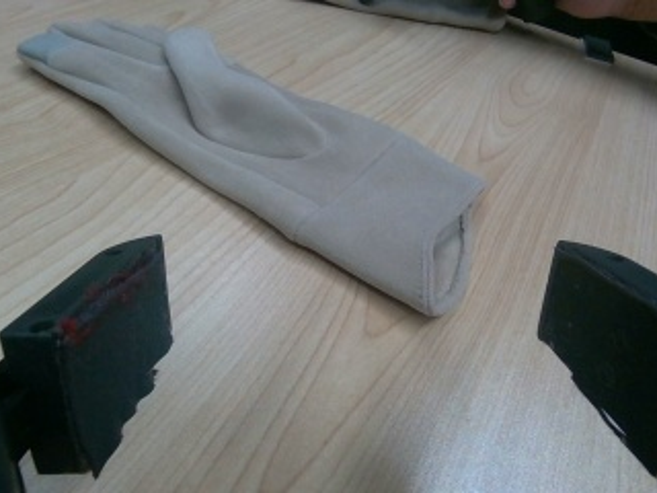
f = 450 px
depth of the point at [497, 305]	167 mm
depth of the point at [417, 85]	278 mm
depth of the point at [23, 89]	212 mm
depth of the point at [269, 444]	120 mm
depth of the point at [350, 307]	155 mm
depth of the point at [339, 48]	298 mm
